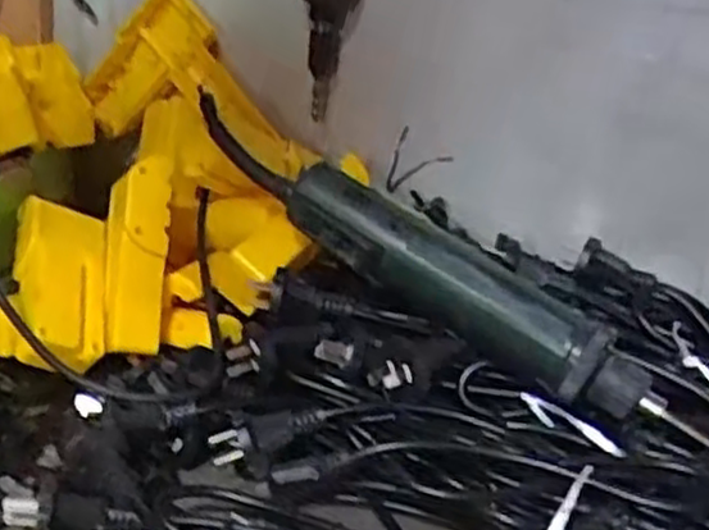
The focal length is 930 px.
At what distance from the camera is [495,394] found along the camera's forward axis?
49.9 centimetres

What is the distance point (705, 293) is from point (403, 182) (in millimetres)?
209

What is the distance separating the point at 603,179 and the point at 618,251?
0.058 m

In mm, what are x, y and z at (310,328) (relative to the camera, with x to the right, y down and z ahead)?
(-24, 34, 505)

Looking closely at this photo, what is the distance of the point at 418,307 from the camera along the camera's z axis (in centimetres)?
50.9

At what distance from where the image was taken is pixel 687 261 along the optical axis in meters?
0.591

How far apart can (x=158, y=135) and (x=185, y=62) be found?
5.4cm

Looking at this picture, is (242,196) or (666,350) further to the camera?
(242,196)

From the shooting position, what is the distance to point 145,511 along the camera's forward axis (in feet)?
1.325

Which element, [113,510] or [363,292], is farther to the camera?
[363,292]

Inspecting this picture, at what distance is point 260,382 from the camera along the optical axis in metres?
0.497

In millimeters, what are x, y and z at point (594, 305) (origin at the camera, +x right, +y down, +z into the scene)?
(139, 23, 547)

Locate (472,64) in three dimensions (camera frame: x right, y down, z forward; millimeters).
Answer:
(67, -114, 536)

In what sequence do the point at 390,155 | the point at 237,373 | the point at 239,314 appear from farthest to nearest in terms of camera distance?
the point at 390,155, the point at 239,314, the point at 237,373

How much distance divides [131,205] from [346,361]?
150 millimetres

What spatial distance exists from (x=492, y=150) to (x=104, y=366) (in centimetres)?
28.2

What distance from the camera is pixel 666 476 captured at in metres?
0.437

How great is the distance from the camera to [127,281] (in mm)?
529

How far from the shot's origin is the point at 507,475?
1.485ft

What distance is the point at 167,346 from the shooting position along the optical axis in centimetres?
54.1

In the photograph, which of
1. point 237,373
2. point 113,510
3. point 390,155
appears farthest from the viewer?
point 390,155

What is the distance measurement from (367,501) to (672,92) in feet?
0.964

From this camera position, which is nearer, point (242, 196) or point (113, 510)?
point (113, 510)
